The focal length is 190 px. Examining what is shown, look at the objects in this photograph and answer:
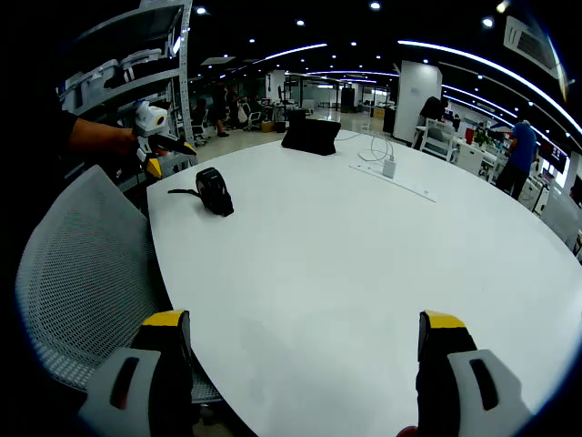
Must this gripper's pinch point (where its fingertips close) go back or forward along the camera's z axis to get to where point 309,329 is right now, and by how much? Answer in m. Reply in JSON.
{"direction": "forward", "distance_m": 0.075}

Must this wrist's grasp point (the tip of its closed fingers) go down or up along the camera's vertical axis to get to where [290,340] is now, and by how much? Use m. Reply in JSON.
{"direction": "down", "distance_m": 0.070}

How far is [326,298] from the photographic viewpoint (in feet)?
0.770

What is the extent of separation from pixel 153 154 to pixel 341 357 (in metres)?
0.491

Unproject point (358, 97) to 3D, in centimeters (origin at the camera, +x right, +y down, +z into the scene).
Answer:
(203.3, -424.3, 529.1)

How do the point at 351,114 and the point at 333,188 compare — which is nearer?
the point at 333,188

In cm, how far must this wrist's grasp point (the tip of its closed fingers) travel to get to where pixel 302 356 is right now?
9.5

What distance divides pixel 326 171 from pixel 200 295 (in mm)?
473

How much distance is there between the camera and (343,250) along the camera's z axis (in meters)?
0.303

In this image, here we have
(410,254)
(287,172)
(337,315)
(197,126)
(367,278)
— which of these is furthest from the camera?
(197,126)

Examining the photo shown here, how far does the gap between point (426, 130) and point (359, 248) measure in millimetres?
3046

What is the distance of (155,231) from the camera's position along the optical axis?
337 mm

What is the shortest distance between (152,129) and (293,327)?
1.594 ft

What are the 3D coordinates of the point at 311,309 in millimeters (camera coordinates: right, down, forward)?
(16, 106, 223)

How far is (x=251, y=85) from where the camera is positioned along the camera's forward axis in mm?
5065

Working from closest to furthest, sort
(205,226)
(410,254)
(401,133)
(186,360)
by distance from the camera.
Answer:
1. (186,360)
2. (410,254)
3. (205,226)
4. (401,133)

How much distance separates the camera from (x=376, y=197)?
444 millimetres

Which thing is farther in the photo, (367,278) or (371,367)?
(367,278)

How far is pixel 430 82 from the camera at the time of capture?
325.7 centimetres

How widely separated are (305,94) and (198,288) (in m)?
6.562

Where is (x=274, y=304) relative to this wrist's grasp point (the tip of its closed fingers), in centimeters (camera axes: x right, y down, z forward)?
(-3.5, 4.0, 10.2)

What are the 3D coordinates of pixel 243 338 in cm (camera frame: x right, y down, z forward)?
(-6.4, 13.2, 18.8)

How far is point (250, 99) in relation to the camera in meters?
4.442

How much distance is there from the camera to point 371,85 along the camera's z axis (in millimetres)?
4906

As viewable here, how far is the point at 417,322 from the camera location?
0.634 ft

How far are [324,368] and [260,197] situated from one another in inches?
14.48

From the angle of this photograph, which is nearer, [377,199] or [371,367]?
[371,367]
